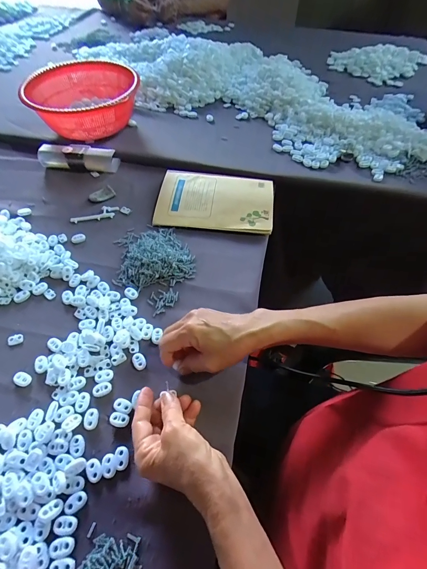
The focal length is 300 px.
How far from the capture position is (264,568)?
23.5cm

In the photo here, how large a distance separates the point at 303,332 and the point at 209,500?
0.187 metres

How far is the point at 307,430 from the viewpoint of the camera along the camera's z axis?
1.165 ft

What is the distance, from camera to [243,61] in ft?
2.809

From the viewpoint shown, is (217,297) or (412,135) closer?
(217,297)

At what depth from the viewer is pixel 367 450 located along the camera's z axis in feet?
0.941

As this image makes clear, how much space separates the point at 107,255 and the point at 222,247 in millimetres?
193

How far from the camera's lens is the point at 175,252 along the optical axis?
486mm

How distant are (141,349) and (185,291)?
108mm

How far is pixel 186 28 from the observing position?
114.1 cm

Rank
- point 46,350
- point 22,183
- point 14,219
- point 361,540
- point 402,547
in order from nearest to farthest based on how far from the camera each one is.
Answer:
point 402,547, point 361,540, point 46,350, point 14,219, point 22,183

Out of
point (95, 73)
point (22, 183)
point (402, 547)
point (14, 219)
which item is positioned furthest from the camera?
point (95, 73)

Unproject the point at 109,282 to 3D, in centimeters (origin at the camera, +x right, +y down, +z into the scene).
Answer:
(-16.1, -0.4, 46.7)

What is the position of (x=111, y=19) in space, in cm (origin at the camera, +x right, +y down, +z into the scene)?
(-40.4, -105.0, 119.3)

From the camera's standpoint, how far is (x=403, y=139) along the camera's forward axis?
24.75 inches

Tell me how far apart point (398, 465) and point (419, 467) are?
1.9 cm

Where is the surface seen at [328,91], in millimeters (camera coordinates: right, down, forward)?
(296, -497, 776)

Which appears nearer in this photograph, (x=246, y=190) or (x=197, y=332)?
(x=197, y=332)

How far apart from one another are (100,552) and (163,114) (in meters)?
0.810

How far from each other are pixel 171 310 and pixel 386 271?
0.552m

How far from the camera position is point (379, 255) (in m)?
0.690

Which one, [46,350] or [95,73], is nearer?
[46,350]

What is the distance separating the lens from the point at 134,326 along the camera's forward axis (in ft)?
1.361
